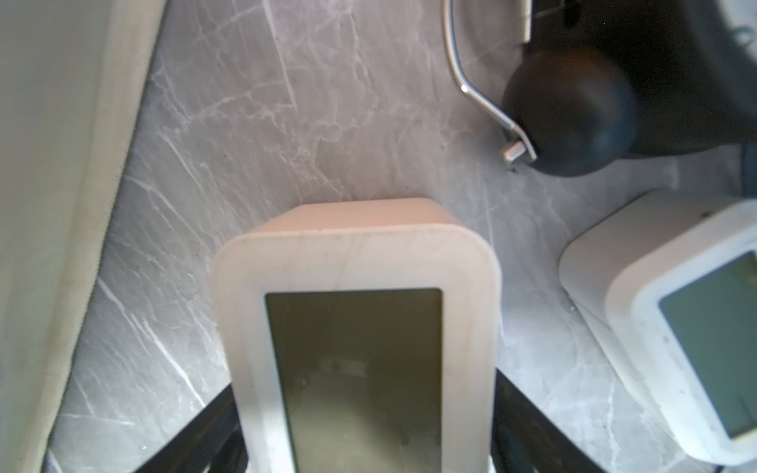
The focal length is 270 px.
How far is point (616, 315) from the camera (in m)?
0.086
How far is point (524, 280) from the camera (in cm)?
11.3
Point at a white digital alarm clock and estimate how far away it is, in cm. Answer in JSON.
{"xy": [658, 273], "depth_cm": 8.0}
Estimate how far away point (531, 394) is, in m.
0.126
